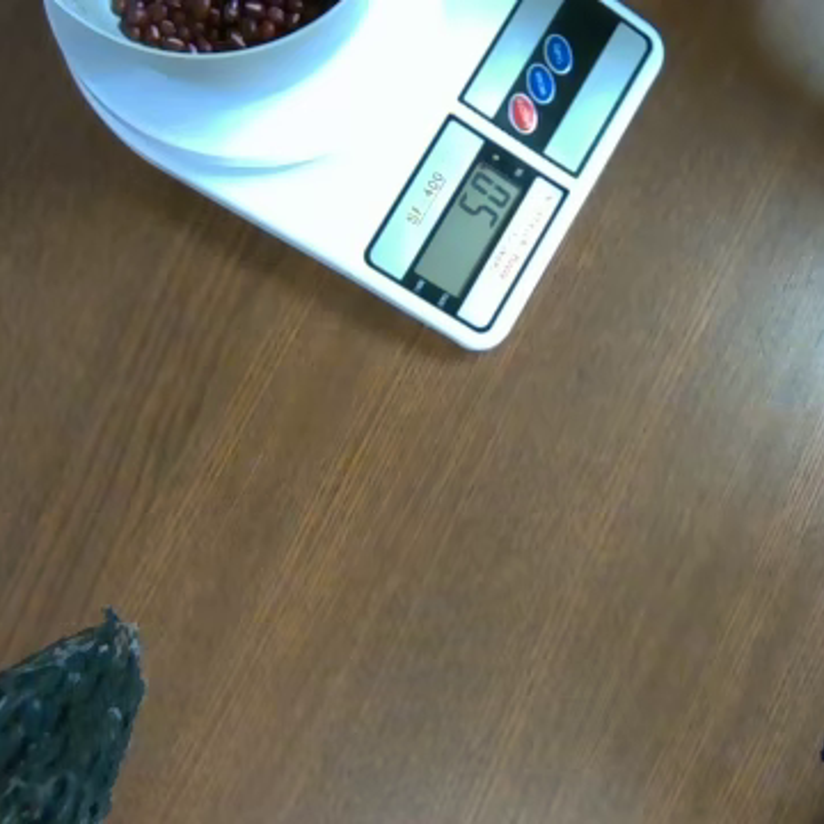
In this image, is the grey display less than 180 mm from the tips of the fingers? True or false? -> False.
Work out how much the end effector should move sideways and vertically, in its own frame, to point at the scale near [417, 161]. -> Left 31 mm, up 34 mm.
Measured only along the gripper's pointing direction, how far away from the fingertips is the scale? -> 227 mm.
